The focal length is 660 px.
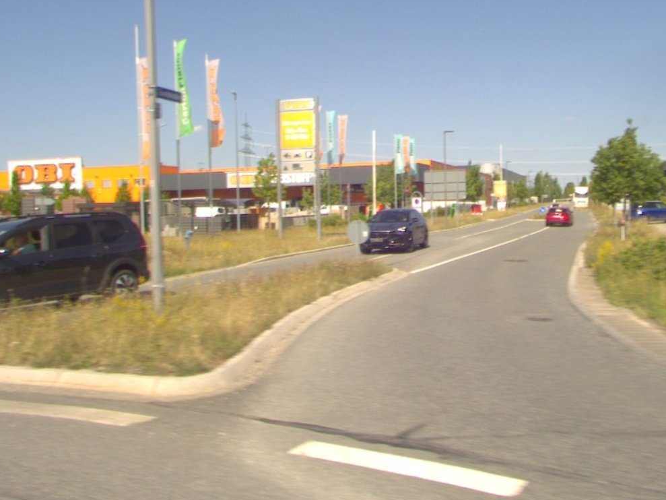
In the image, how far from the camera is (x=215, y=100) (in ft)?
115

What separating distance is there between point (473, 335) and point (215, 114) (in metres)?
29.3

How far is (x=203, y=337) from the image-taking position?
715cm

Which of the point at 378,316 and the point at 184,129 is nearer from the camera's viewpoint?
the point at 378,316

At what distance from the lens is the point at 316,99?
114 feet

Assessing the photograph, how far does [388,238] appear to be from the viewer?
23.7m

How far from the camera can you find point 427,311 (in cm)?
1064

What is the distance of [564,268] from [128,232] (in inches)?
444

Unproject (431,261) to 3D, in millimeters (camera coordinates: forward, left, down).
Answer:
(20296, -3092, 334)

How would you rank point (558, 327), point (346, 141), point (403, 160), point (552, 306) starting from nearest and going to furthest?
1. point (558, 327)
2. point (552, 306)
3. point (346, 141)
4. point (403, 160)

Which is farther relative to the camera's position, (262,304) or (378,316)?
(378,316)

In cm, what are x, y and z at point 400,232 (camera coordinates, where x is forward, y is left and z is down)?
(2380, -246, -60)

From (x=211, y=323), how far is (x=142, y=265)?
230 inches

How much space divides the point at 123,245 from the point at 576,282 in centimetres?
964

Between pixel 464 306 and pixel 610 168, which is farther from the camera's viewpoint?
pixel 610 168

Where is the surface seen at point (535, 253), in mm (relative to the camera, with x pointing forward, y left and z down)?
(23462, -7389, 107)

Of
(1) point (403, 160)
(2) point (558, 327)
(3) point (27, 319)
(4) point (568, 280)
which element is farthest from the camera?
(1) point (403, 160)

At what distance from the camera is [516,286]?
13.9 m

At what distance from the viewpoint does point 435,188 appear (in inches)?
2232

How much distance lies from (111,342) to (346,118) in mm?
53685

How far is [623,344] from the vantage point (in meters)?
7.94

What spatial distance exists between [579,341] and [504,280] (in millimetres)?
7168

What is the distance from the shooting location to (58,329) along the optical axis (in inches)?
301
